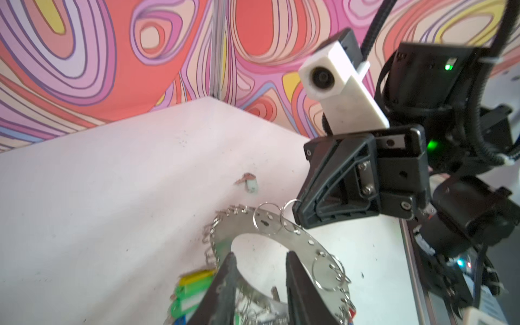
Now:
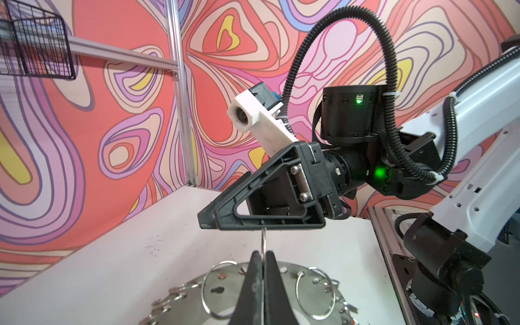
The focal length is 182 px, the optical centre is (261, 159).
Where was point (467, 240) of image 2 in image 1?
[510, 197]
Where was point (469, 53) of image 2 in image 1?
out of view
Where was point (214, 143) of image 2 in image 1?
[247, 56]
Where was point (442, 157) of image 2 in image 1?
moved
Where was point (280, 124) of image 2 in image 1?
moved
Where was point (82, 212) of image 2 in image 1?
[113, 88]
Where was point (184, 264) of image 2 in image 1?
[210, 159]
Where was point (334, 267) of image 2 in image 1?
hidden
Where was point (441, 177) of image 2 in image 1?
moved
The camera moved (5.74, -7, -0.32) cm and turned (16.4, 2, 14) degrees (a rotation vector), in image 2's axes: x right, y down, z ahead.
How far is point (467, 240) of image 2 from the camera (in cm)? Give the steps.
Match in image 1: (510, 197)
Lens distortion: small, but non-square pixels can throw off triangulation
Depth by eye ~ 26.3 cm
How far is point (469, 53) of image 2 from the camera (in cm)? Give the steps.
Match in image 1: out of view, so can't triangulate
Depth by eye ~ 44.5 cm
